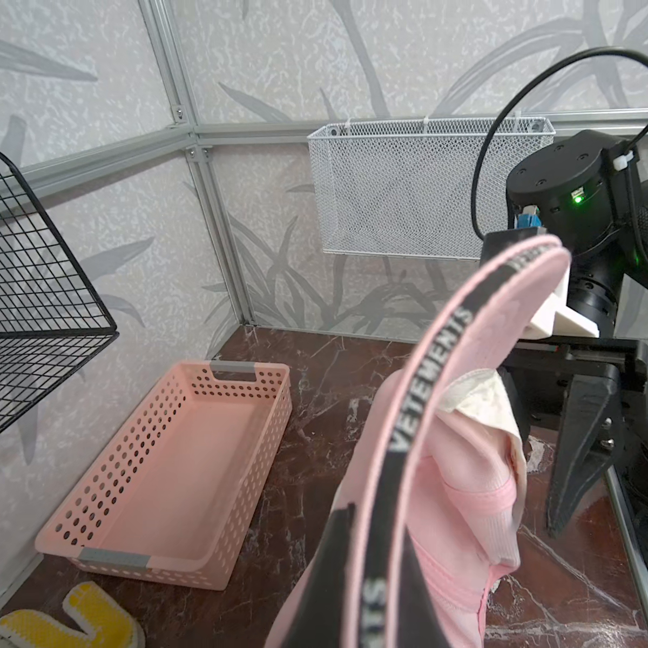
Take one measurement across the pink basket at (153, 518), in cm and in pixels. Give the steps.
Real size ≈ 30.8 cm
Edges: (126, 577), (205, 361)
Size in pixels = √((205 - 126)² + (577 - 361)²) = 230 px
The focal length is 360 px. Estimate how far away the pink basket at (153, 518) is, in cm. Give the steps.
Distance = focal length · real size / size in pixels = 360 · 30.8 / 230 = 48.2 cm
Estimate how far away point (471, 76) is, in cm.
55.7
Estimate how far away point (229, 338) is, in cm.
80.8
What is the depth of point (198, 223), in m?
0.759
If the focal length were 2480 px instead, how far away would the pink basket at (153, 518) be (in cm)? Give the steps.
Distance = focal length · real size / size in pixels = 2480 · 30.8 / 230 = 332.1 cm
